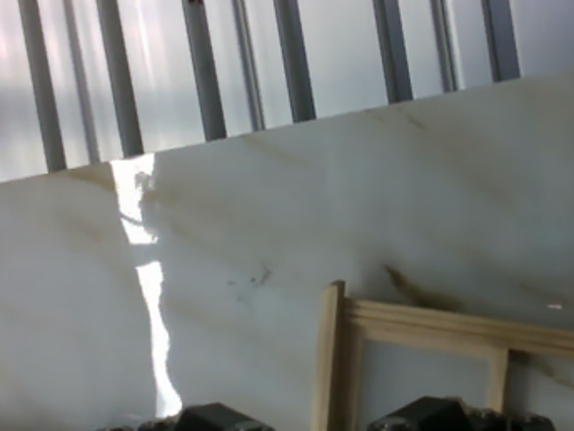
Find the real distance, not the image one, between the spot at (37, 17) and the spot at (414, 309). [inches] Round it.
Roughly 8 in.
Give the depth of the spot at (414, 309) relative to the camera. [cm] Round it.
Roughly 27 cm.
